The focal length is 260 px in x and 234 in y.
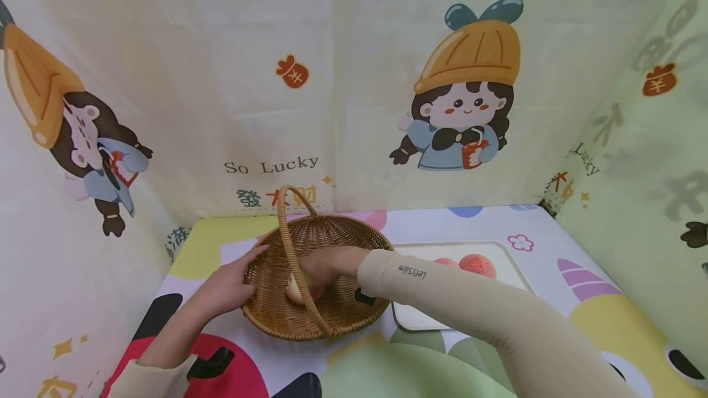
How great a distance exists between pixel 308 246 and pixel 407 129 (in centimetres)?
37.2

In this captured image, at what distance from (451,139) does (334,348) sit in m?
0.538

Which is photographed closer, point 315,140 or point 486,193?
point 315,140

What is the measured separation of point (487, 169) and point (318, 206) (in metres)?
0.464

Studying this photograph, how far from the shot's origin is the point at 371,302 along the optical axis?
1.331ft

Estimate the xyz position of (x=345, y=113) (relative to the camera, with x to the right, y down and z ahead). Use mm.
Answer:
(-20, -202, 542)

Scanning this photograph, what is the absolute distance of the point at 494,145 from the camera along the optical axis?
61.8 cm

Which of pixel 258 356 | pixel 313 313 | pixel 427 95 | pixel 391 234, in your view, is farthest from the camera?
pixel 391 234

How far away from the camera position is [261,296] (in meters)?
0.486

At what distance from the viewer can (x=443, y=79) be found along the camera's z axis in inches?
20.02

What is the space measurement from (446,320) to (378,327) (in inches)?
9.42

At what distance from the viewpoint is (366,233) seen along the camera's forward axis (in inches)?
21.80

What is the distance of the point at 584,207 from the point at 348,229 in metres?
0.578

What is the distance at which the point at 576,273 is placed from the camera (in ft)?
1.908

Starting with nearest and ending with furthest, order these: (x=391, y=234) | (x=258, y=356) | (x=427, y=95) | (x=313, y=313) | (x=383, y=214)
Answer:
(x=313, y=313) → (x=258, y=356) → (x=427, y=95) → (x=391, y=234) → (x=383, y=214)

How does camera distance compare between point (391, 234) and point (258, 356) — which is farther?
point (391, 234)

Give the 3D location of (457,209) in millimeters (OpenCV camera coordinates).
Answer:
(297, 34, 739)

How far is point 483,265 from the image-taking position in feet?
1.695

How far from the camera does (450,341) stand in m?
0.472

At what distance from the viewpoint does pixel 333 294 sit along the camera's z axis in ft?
1.775

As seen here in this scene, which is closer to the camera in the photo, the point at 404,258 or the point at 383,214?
the point at 404,258

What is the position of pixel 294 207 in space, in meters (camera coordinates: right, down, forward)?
(-0.163, 0.027, 0.689)

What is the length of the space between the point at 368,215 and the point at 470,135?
0.345 meters
